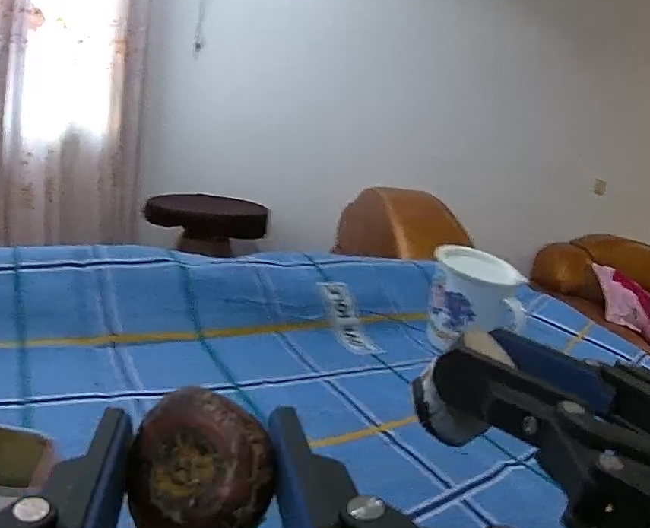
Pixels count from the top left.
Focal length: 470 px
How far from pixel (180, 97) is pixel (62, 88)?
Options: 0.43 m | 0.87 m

0.87 m

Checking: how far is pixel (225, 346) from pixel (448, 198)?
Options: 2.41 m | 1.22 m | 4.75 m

2.41 m

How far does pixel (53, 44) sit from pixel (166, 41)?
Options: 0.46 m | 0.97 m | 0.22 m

0.97 m

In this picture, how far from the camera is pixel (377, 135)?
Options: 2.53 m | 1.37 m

2.53 m

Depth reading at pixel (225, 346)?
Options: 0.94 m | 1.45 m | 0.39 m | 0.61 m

0.39 m

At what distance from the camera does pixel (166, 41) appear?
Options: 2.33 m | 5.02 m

2.33 m

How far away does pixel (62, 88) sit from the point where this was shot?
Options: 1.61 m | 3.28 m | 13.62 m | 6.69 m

1.61 m

